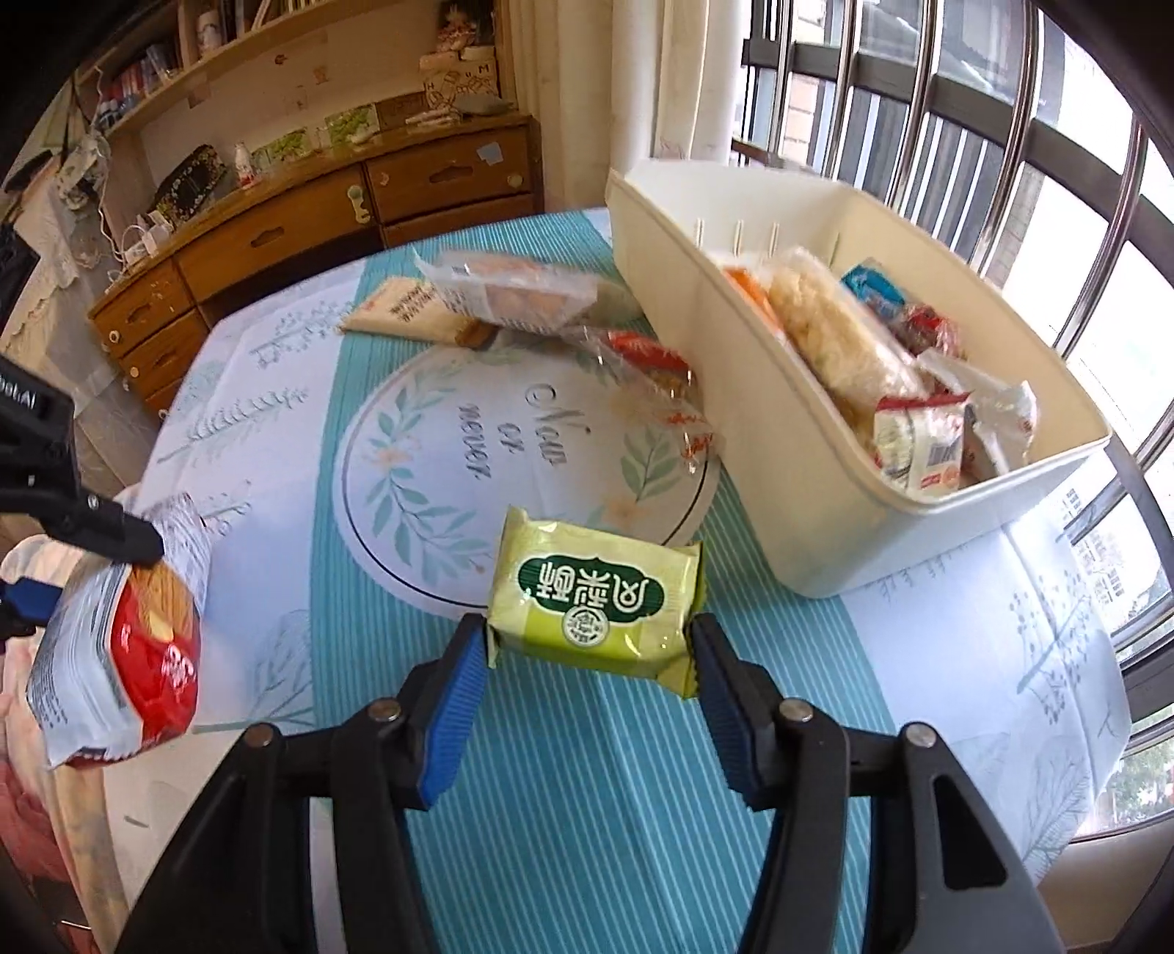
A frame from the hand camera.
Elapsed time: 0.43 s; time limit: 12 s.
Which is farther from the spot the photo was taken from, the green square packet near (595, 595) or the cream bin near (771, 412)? cream bin
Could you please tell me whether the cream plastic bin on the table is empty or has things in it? The cream plastic bin has several packaged items in it.
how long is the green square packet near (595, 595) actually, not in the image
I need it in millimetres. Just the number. 53
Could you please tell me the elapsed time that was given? 0.43 s
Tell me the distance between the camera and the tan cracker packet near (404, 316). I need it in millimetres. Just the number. 277
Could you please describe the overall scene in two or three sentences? A table with a teal and white botanical-patterned cloth stands beside a barred window, with wrapped snacks and a cream plastic bin on it. In the foreground, a black and blue gripper is at a small green packet, and part of another gripper with a red and clear packet is visible at the left. Wooden drawers and a shelf can be seen in the background.
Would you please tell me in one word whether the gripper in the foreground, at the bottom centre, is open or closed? Open
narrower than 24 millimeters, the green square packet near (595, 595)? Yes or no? No
